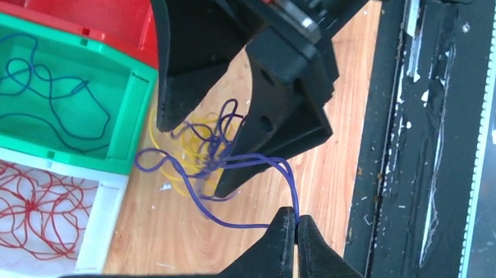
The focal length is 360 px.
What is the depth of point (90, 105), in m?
0.41
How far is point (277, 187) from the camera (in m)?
0.44
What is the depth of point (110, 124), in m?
0.41
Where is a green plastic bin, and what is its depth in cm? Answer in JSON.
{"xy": [57, 124], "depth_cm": 40.3}
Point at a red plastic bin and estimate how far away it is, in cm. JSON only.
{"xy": [94, 6], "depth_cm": 40.9}
